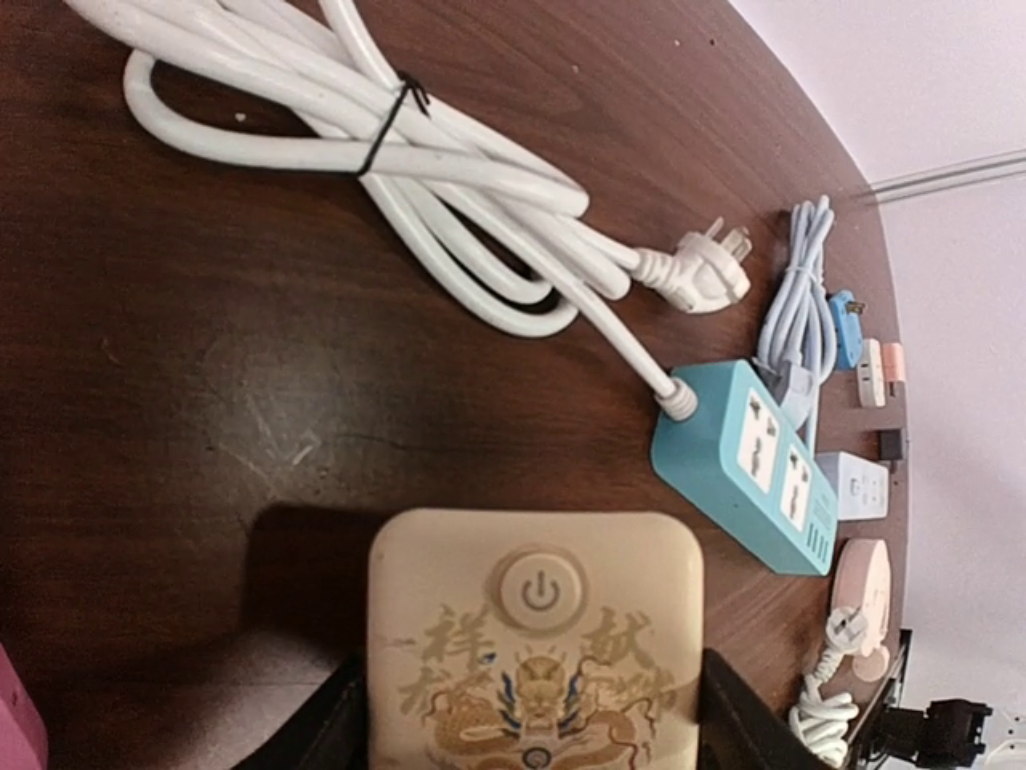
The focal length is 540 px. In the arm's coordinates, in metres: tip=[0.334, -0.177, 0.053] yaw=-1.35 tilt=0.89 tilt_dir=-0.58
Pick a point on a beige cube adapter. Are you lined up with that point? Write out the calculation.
Beige cube adapter: pixel (536, 640)
Going straight down, the gripper lands at: (533, 680)
Offset right in the picture ~ -0.011 m
Offset up in the picture ~ 0.013 m
Picture right, in the arm's axes = (cos(yaw), sin(yaw)) = (cos(-1.35), sin(-1.35)) = (0.219, -0.976)
Picture up, in the arm's axes = (-sin(yaw), cos(yaw)) = (0.976, 0.219)
Move = offset right * picture right + offset up * picture up = -0.011 * (0.219, -0.976) + 0.013 * (0.976, 0.219) = (0.010, 0.014) m
Target = tip + move = (0.334, -0.177) + (0.010, 0.014) = (0.344, -0.163) m
Length of the move = sqrt(0.010**2 + 0.014**2) = 0.017 m
Lined up (within 0.02 m)? 0.017 < 0.02, so yes
